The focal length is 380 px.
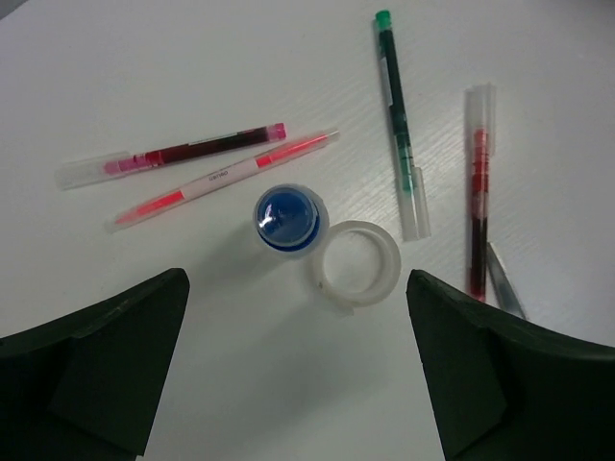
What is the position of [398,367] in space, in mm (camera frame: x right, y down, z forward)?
(54, 81, 230)

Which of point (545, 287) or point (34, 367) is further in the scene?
point (545, 287)

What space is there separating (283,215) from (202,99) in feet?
0.477

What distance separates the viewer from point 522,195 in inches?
9.09

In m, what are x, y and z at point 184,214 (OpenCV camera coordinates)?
(-0.077, -0.013, 0.230)

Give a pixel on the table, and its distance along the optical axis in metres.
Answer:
(144, 58), 0.231 metres

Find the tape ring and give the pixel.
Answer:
(357, 262)

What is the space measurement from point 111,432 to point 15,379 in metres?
0.039

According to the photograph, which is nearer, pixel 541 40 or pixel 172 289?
pixel 172 289

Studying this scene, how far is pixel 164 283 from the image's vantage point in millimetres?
127

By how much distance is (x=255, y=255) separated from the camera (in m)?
0.231

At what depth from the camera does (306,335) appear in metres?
0.230

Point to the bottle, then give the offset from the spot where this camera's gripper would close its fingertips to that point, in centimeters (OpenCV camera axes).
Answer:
(286, 217), offset (-0.2, -2.2, -2.7)

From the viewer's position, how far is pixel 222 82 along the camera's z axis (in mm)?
231

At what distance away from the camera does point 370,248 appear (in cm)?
22.8

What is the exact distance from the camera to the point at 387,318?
0.230 meters

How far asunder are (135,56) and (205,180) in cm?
9.0

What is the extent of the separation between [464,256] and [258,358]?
14.2cm

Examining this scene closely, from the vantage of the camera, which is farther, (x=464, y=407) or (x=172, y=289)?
(x=172, y=289)

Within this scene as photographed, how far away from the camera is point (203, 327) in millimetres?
230
